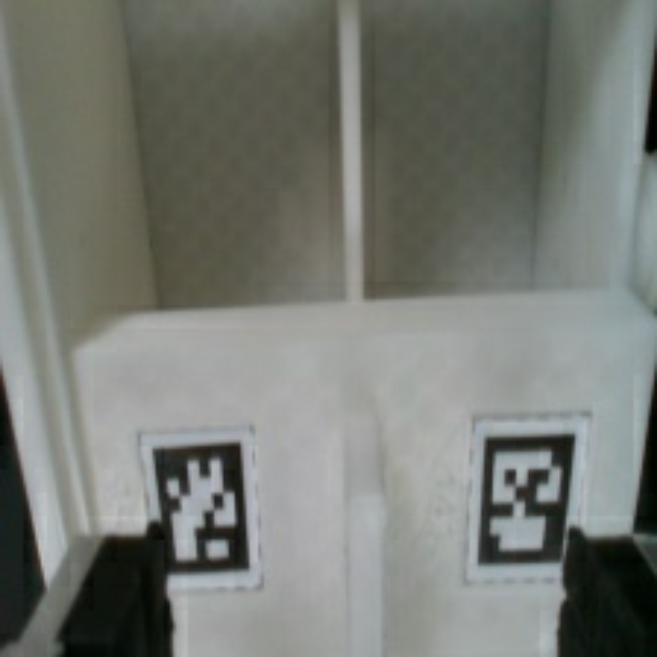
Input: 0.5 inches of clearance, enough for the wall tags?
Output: No
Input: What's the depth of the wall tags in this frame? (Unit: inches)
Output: 4.0 inches from the camera.
